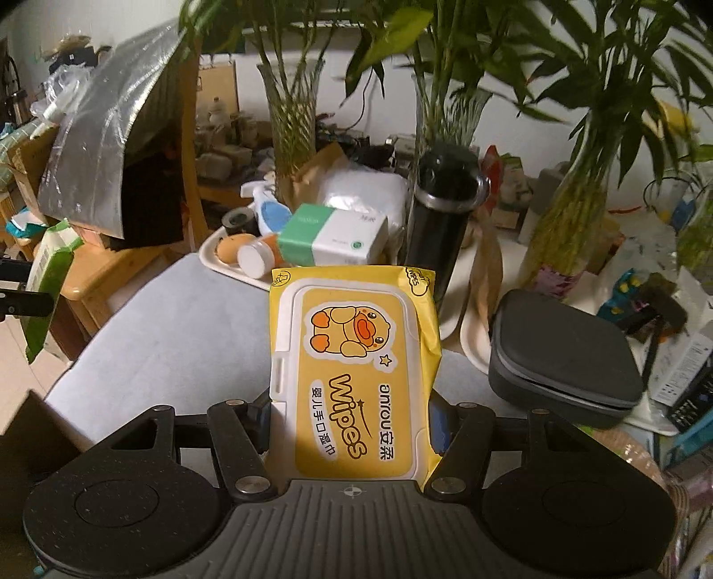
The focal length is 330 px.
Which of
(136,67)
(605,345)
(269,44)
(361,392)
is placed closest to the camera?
(361,392)

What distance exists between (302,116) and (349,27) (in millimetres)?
577

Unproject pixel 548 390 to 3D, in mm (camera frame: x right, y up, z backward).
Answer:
(209, -86, -305)

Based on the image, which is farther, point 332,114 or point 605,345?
point 332,114

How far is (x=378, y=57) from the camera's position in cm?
24.6

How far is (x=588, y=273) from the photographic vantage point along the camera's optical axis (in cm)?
52.9

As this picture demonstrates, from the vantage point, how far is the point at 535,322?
1.183 feet

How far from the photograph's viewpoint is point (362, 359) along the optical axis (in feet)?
0.394

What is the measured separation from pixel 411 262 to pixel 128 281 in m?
0.628

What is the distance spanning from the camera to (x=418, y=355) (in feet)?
0.417

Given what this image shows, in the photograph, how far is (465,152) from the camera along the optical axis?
28.3 centimetres

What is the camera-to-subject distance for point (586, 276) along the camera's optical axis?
52.1cm

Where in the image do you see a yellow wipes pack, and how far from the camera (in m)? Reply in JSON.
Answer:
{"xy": [357, 365], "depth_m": 0.118}

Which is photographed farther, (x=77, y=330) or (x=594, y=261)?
(x=77, y=330)

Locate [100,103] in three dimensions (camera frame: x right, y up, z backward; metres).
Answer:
(-0.587, 0.482, -0.501)

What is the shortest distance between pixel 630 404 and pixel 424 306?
0.323 m

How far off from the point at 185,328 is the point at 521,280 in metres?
0.522

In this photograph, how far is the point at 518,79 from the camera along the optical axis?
0.840ft

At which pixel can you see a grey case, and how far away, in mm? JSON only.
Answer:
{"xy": [566, 361], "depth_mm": 315}
